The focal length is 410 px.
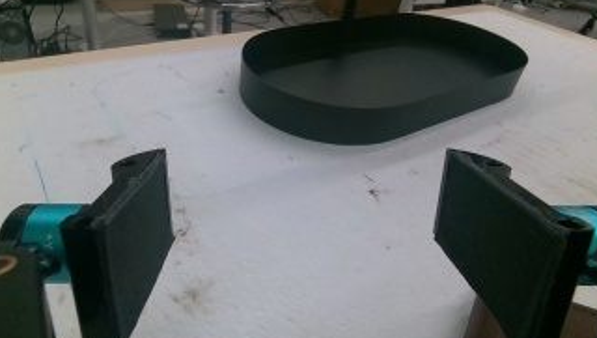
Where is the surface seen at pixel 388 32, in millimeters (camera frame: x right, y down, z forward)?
(101, -153, 463)

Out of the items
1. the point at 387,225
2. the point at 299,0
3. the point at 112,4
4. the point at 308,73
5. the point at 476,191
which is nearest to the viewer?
the point at 476,191

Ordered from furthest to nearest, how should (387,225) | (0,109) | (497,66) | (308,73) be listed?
(497,66) → (308,73) → (0,109) → (387,225)

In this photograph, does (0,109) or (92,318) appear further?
(0,109)

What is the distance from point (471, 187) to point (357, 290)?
110mm

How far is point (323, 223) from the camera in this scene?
226mm

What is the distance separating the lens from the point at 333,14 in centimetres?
267.2

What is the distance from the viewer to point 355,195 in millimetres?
248

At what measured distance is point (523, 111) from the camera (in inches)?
14.75

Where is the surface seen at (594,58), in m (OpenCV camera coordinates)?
(0.360, -0.135, 0.521)

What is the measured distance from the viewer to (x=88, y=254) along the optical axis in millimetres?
66

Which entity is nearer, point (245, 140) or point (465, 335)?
point (465, 335)

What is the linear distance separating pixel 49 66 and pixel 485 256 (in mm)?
366

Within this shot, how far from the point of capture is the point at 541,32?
587mm

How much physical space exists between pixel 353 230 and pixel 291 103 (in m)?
0.101

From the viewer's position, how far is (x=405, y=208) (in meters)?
0.245

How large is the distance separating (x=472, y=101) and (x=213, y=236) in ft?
0.831

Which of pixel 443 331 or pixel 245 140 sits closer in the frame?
pixel 443 331

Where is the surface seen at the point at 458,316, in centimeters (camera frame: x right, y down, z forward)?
(7.2, 6.7, 19.0)

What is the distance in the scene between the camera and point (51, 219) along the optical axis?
74 millimetres

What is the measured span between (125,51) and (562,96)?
1.391 ft

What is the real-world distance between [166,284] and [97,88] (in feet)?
0.662

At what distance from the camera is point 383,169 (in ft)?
0.901
